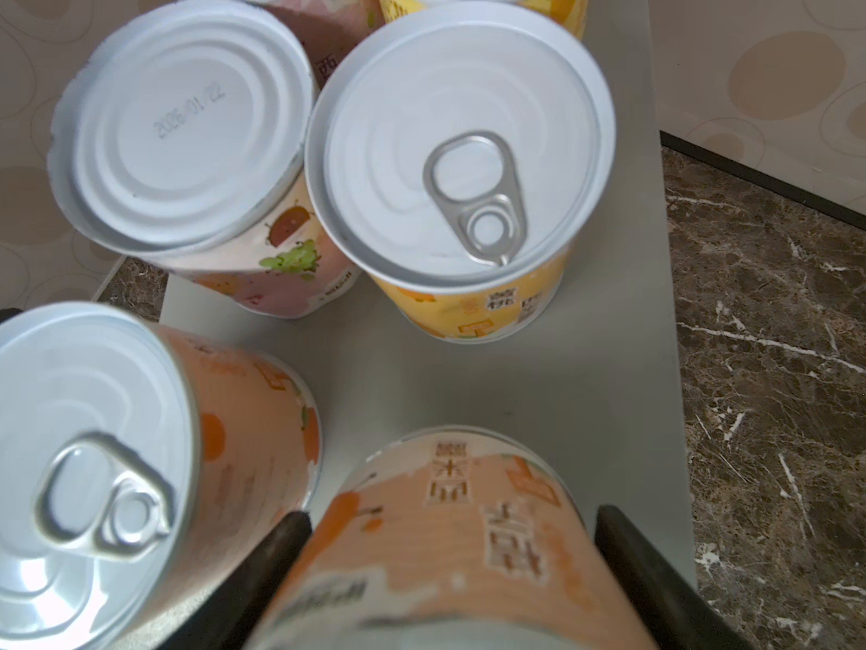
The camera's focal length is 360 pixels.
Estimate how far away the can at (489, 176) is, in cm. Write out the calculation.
Real size ≈ 7.4 cm
Opposite edges: (319, 96), (584, 221)
Size in pixels = √((584 − 319)² + (221 − 96)²) = 293 px
Distance from the camera = focal length × real size / size in pixels = 360 × 7.4 / 293 = 9.1 cm
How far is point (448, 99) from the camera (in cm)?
9.4
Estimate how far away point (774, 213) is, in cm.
49.1
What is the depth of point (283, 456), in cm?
11.1
